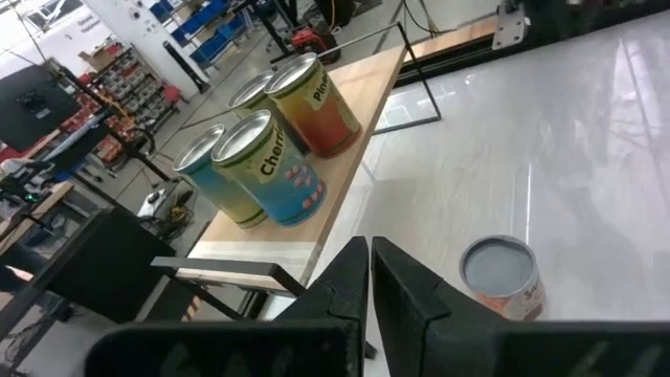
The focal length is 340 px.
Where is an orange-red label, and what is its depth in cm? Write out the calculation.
Location: (313, 105)
Endpoints: (300, 86), (342, 150)
Span in pixels = sqrt((342 - 300)^2 + (150 - 86)^2) = 77 px
Real span: about 8.4 cm
Distance from the camera = focal length * real span / span in pixels = 340 * 8.4 / 77 = 37.1 cm
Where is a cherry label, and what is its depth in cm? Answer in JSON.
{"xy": [274, 172], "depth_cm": 29.9}
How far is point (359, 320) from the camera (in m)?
0.060
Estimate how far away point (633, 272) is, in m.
0.289
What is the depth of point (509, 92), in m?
0.532
